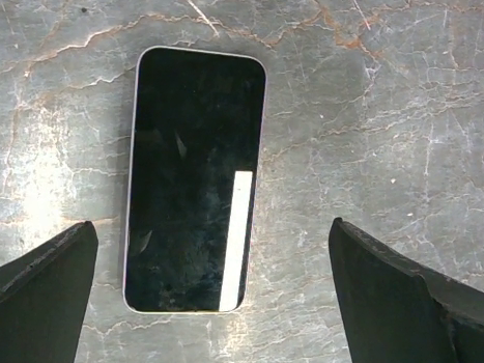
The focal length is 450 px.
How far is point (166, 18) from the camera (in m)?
0.24
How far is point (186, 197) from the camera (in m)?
0.25
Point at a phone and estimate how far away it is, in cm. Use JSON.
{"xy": [200, 88], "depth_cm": 24.1}
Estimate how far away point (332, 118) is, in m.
0.26
